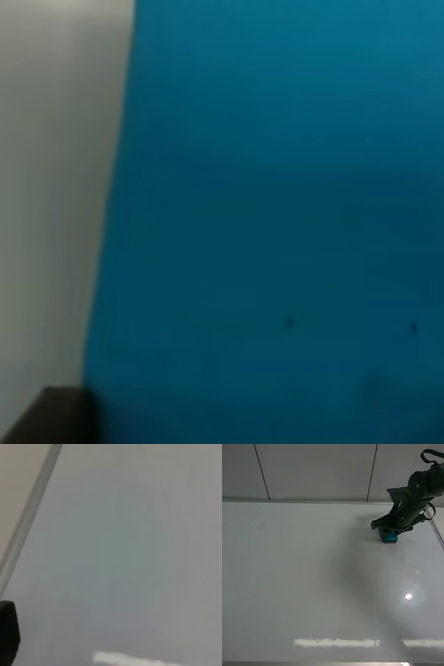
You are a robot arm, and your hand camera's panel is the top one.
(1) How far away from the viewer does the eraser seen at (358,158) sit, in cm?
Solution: The eraser seen at (358,158) sits about 11.0 centimetres away.
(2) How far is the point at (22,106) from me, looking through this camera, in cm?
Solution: I'd say 11.2 centimetres.
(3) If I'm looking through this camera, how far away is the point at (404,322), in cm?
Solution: The depth is 11.3 centimetres.
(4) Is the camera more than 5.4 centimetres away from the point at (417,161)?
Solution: yes
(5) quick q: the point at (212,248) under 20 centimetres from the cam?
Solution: yes
